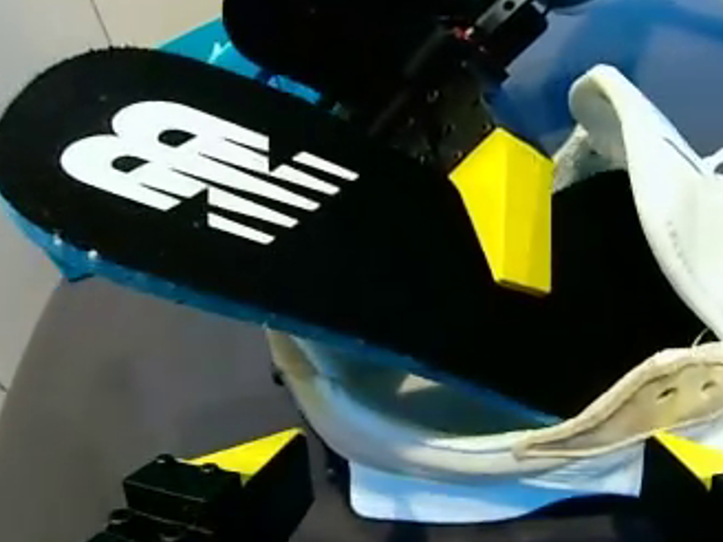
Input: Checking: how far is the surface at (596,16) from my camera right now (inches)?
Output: I'd estimate 20.9 in.
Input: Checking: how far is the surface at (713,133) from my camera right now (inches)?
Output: I'd estimate 11.1 in.
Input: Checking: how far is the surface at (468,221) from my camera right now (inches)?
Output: I'd estimate 4.3 in.
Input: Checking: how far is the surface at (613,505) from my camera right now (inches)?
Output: I'd estimate 6.0 in.
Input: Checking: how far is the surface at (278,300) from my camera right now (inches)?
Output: I'd estimate 3.2 in.
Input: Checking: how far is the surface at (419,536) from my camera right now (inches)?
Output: I'd estimate 7.0 in.
